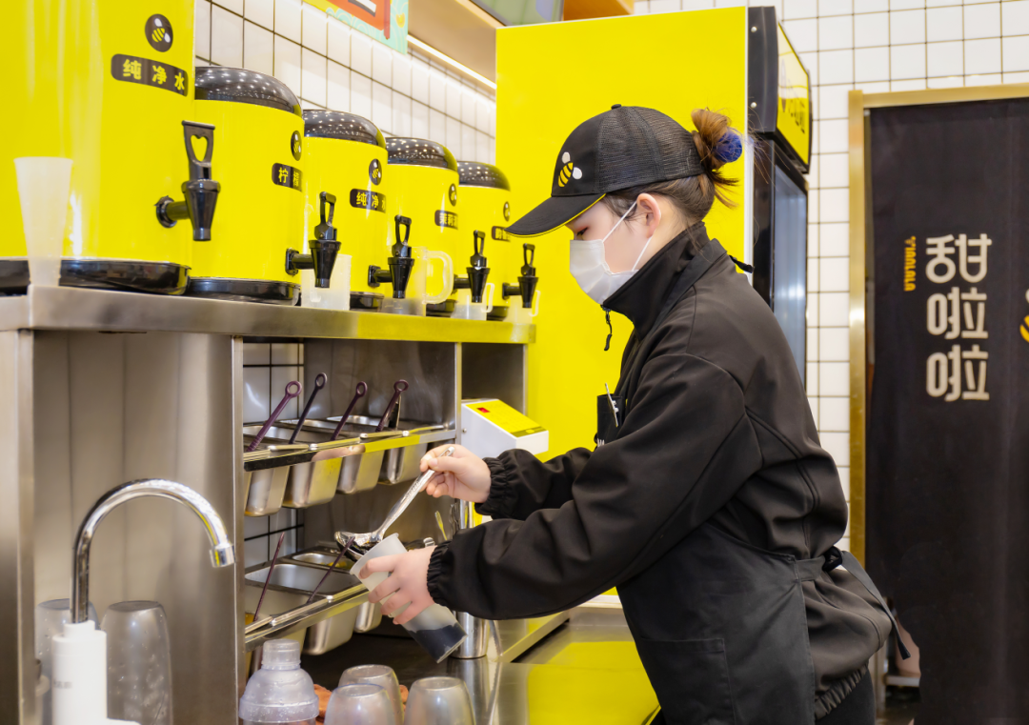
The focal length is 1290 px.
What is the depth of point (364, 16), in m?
2.218
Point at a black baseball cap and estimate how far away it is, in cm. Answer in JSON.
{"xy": [613, 164], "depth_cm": 162.3}
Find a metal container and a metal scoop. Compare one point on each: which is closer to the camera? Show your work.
Metal container: at (297, 595), depth ≈ 188.1 cm
Metal scoop: at (390, 516), depth ≈ 165.3 cm
Compare the depths: 165.3 < 188.1
Answer: metal scoop
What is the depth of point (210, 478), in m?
1.499
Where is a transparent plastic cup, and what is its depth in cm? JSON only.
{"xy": [429, 619], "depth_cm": 163.8}
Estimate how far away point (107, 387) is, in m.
1.488
